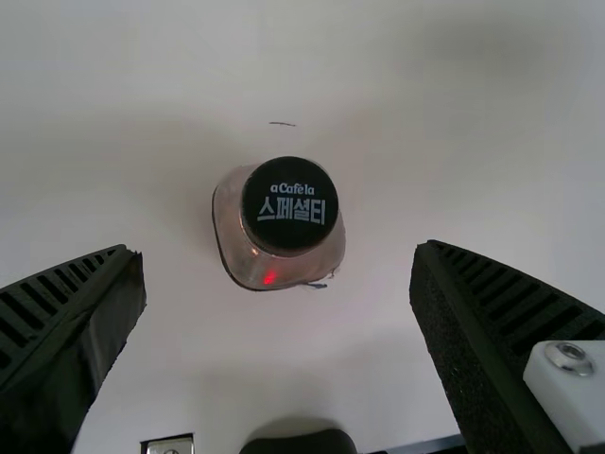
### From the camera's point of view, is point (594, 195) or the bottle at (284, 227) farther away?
Point (594, 195) sits farther back.

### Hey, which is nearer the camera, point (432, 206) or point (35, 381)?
It looks like point (35, 381) is nearer.

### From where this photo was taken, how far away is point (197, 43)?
Maybe 32.3 centimetres.

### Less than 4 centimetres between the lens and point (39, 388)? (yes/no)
no

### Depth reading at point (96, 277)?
Roughly 9.6 centimetres from the viewpoint.

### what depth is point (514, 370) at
It's roughly 6.8 centimetres from the lens.

